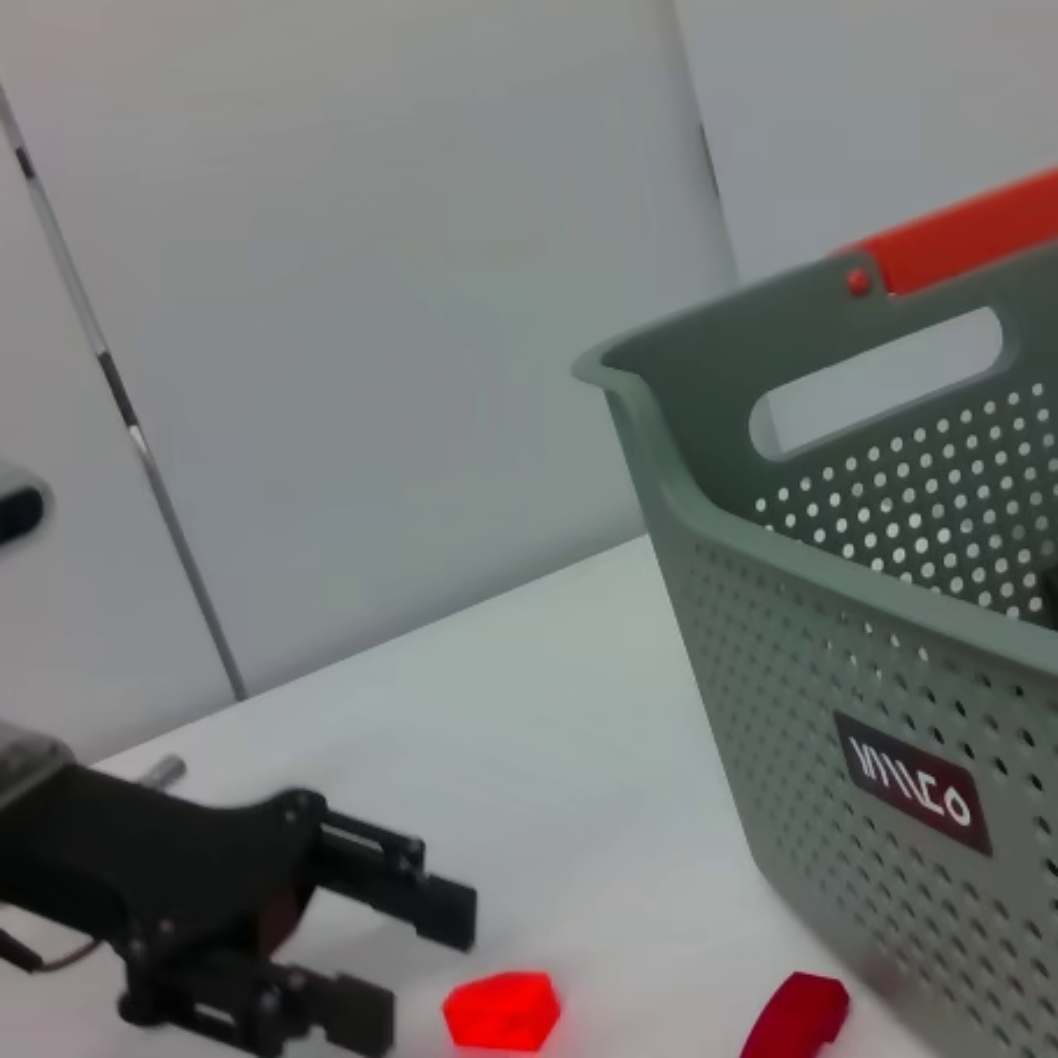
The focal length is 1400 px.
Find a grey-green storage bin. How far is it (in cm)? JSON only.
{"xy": [1045, 854], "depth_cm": 29.9}
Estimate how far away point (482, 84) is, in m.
0.824
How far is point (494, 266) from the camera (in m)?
0.851
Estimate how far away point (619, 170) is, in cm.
86.2
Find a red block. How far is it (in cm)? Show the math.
Pixel: (512, 1010)
Edge pixels: (445, 1012), (559, 1012)
Size in pixels = 559 − 445 = 114 px
Actual size ≈ 3.8 cm
Depth = focal length × actual size / size in pixels = 1400 × 3.8 / 114 = 46.7 cm
